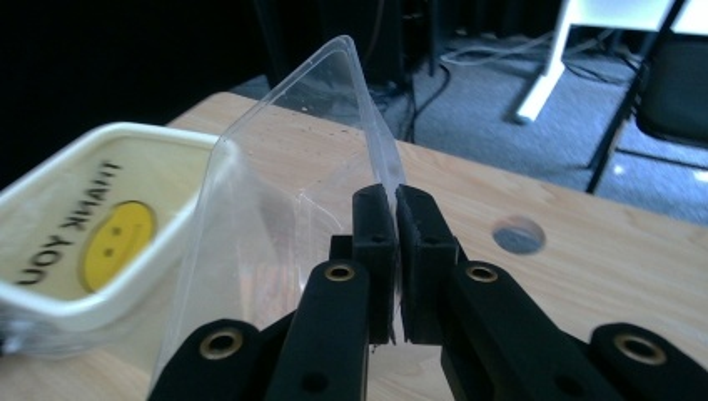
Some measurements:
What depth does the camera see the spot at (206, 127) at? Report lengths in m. About 0.584m.
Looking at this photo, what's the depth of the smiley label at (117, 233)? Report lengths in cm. About 34.7cm.
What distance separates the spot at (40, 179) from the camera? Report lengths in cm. About 28.3cm.
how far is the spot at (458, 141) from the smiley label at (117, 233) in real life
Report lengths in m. About 1.281m.
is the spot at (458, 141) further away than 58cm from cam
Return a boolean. True
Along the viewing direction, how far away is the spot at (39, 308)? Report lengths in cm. About 19.1cm.
